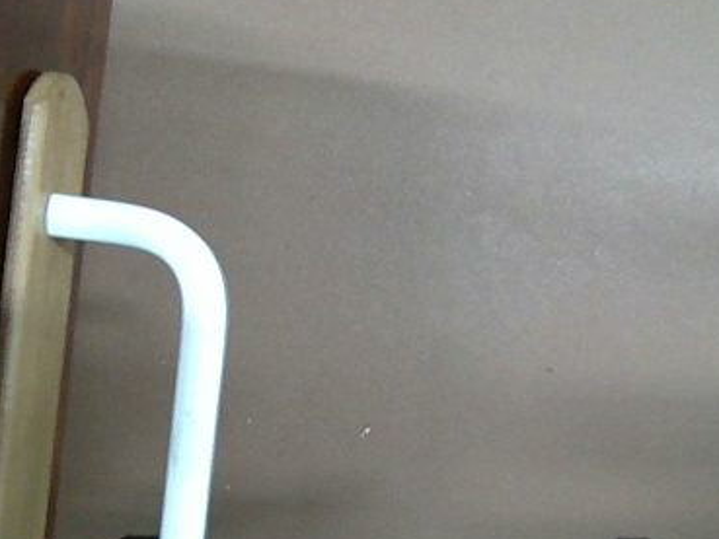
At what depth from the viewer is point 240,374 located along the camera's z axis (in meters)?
0.29

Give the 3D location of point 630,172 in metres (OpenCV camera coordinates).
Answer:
(0.109, -0.039, 0.297)

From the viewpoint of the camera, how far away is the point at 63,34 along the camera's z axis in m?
0.15

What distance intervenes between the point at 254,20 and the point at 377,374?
0.461 ft

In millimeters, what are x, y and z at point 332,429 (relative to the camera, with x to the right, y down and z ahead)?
(-10, 61, 287)

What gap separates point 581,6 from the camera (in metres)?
0.30

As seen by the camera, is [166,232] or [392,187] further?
[392,187]

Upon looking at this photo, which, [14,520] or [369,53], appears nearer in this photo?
[14,520]

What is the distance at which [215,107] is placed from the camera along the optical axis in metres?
0.29

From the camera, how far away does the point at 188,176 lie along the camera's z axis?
28.6 cm

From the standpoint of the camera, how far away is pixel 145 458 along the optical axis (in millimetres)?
283

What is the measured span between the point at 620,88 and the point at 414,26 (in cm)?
8.6

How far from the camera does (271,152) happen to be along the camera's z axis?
288 mm

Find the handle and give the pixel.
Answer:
(189,401)

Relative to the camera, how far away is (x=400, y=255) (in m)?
0.29

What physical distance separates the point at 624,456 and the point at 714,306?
0.07m

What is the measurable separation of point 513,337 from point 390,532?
0.292 ft
